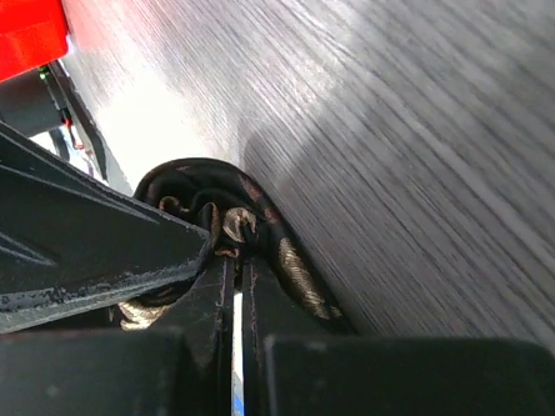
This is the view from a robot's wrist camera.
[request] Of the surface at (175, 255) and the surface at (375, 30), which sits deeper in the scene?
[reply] Looks like the surface at (175, 255).
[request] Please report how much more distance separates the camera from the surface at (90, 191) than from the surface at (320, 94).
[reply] The gap is 0.032 meters.
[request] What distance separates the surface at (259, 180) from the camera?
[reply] The surface at (259, 180) sits about 0.137 meters away.
